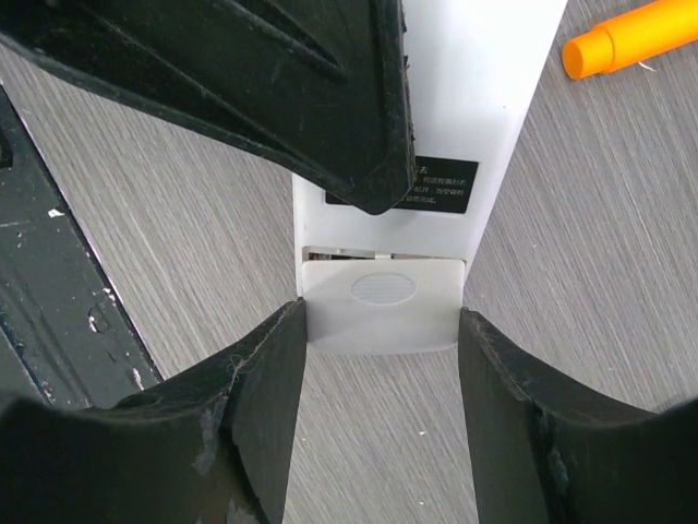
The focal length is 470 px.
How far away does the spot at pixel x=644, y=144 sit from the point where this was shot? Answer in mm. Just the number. 310
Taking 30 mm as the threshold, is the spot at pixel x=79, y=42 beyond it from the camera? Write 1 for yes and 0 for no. 1
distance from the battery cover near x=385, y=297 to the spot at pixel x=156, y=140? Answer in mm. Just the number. 208
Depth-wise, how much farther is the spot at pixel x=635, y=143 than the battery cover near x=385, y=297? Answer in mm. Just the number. 166
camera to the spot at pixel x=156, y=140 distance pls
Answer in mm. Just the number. 289
